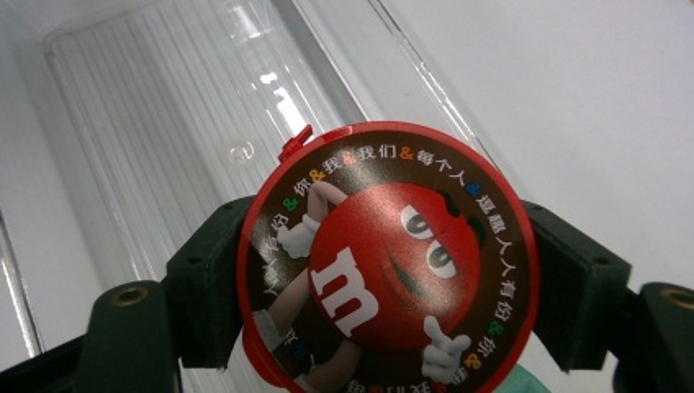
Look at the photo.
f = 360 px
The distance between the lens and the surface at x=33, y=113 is 20.3 cm.
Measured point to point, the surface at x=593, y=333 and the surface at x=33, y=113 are 27.4 cm apart.
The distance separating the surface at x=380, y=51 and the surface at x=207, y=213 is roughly 14.5 cm.
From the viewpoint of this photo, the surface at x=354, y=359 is 6.7 cm away.
